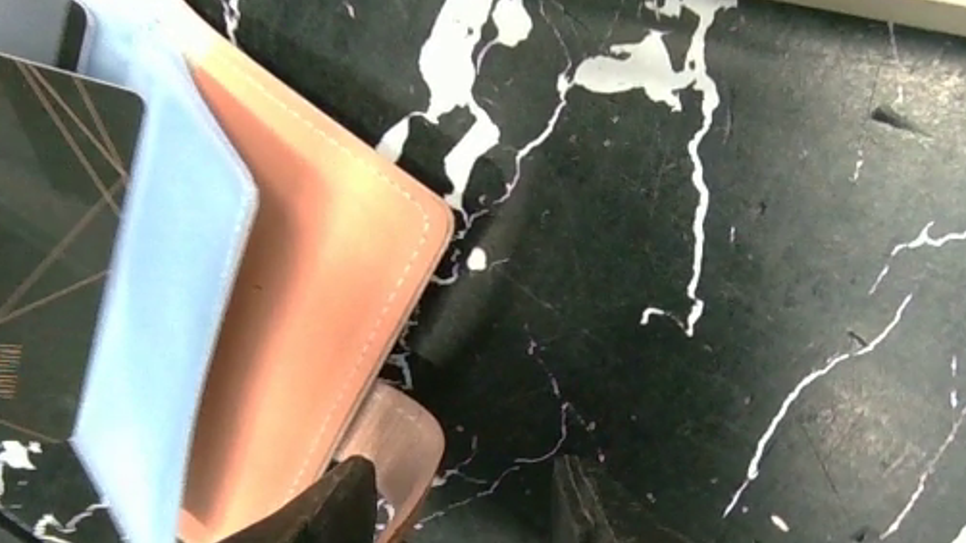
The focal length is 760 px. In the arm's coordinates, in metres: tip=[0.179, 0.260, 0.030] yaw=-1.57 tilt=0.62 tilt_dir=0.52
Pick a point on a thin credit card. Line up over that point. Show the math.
Thin credit card: pixel (8, 151)
Going straight down, the gripper lands at: (487, 440)
Error right in the picture ≈ -0.076 m
Error up in the picture ≈ 0.059 m
Picture right, in the arm's axes = (cos(yaw), sin(yaw)) = (cos(-1.57), sin(-1.57)) = (0.001, -1.000)
Picture up, in the arm's axes = (-sin(yaw), cos(yaw)) = (1.000, 0.001)
Move = error right × picture right + error up × picture up = -0.076 × (0.001, -1.000) + 0.059 × (1.000, 0.001) = (0.059, 0.076) m
Target = tip + move = (0.179, 0.260) + (0.059, 0.076) = (0.238, 0.336) m
Distance to move = √(0.059² + 0.076²) = 0.096 m
Lined up before the move (within 0.02 m)? 0.096 ≥ 0.02, so no
